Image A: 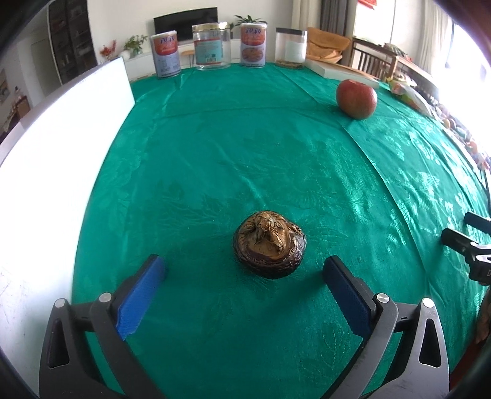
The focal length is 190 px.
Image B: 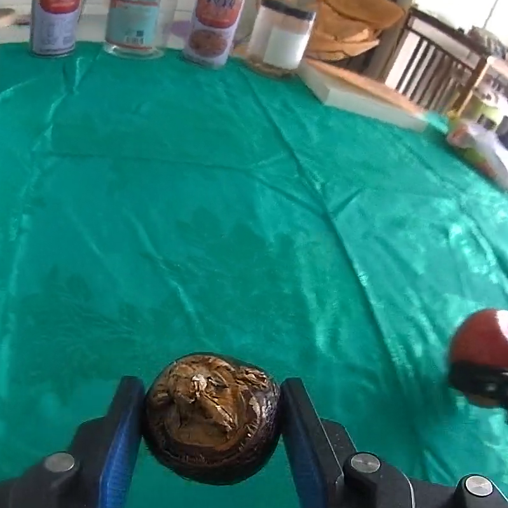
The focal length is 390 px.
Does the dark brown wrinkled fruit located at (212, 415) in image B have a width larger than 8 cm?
no

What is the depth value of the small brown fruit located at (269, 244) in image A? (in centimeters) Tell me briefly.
Approximately 9.4 cm.

